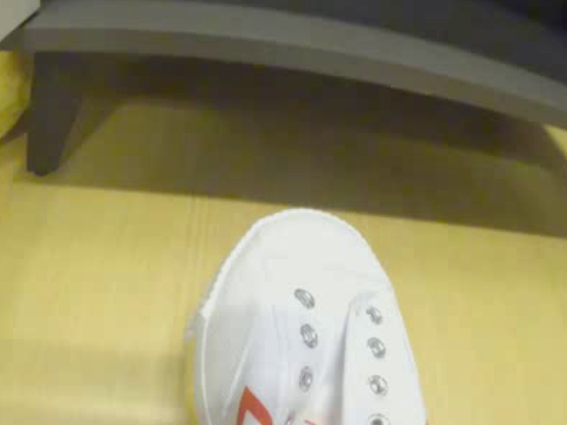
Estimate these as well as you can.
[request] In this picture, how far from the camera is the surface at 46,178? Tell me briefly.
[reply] From the lens, the surface at 46,178 is about 27.8cm away.
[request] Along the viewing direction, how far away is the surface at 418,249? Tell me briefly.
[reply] The surface at 418,249 is at a depth of 28.8cm.
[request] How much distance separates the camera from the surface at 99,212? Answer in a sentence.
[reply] The image puts the surface at 99,212 at a depth of 26.7cm.
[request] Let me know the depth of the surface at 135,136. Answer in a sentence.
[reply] From where the picture was taken, the surface at 135,136 is about 31.6cm away.
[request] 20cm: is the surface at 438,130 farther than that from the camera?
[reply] Yes.
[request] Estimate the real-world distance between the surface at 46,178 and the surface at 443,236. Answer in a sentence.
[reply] The 3D distance between the surface at 46,178 and the surface at 443,236 comes to 27.3cm.
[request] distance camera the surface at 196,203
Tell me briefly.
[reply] From the lens, the surface at 196,203 is about 28.4cm away.
